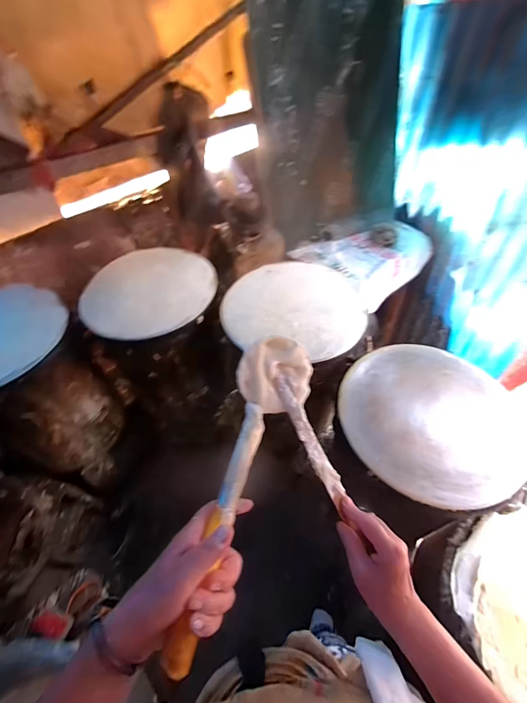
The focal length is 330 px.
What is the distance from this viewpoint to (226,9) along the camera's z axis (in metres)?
0.911

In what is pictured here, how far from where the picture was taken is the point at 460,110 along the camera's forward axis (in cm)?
99.5

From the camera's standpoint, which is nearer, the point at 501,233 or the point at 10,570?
the point at 10,570

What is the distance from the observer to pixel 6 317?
888mm

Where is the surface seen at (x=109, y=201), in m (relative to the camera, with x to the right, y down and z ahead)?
(-0.525, -0.511, 1.109)

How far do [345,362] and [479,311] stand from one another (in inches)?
28.15

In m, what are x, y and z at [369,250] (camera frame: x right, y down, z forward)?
(0.399, -0.380, 1.224)

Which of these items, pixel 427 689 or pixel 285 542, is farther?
pixel 285 542

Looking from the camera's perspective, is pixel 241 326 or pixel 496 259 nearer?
pixel 241 326

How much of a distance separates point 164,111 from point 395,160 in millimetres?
816

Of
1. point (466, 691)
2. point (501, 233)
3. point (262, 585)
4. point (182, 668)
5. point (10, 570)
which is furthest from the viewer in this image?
point (262, 585)

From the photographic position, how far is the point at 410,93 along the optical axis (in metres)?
1.077

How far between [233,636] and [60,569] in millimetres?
627

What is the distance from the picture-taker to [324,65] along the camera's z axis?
3.210 ft

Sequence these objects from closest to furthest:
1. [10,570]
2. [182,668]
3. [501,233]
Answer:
[182,668] → [10,570] → [501,233]

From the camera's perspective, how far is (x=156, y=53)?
35.45 inches

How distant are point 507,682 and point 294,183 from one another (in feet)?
4.268

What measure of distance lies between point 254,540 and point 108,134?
1.468 meters

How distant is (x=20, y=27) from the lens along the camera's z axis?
74.2cm

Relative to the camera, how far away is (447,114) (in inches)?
40.47

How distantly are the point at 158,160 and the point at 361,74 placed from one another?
73.0 cm

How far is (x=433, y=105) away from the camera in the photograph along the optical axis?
104.6 centimetres

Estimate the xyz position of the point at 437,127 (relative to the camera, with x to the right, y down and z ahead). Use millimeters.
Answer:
(570, -734, 1068)
